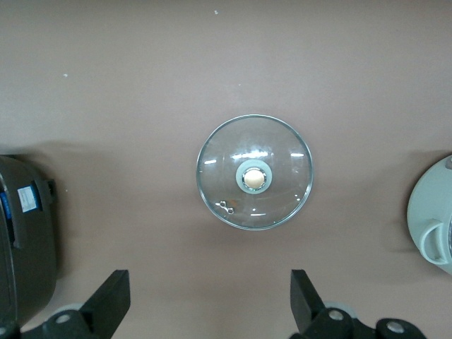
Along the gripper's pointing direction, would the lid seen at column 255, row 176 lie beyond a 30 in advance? no
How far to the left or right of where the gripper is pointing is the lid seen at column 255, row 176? Maybe 6.1 cm right.
